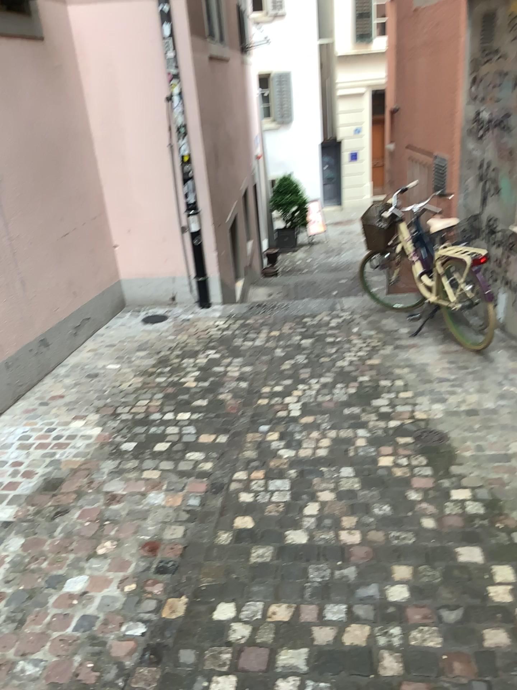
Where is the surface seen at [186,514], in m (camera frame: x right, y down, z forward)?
(-0.34, 0.83, 2.67)

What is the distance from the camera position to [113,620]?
81.7 inches

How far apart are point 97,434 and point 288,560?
164 cm

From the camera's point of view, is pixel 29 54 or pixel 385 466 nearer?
pixel 385 466

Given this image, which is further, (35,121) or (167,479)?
(35,121)

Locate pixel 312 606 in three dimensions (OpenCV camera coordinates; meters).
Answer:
(0.20, 0.97, 2.06)

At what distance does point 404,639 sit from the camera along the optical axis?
1875mm

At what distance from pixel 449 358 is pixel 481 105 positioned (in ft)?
6.36

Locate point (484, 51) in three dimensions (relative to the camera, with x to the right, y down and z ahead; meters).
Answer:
(1.70, -2.14, 4.26)

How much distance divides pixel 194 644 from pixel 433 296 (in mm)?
3351

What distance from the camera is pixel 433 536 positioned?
236 centimetres

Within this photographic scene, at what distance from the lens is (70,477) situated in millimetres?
3041

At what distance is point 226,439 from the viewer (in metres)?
3.35

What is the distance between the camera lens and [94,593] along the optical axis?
2217 mm

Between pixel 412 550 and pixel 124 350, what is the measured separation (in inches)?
129

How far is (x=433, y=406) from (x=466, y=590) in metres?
1.55

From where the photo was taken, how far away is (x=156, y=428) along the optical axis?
11.6 ft

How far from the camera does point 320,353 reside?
15.1ft

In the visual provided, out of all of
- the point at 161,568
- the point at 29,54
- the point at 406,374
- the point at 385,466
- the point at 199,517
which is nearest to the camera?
the point at 161,568

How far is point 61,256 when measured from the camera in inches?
188

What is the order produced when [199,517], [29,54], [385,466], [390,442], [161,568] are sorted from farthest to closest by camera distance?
[29,54] → [390,442] → [385,466] → [199,517] → [161,568]

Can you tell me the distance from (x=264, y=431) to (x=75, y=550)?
1297mm

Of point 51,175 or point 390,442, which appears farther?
point 51,175
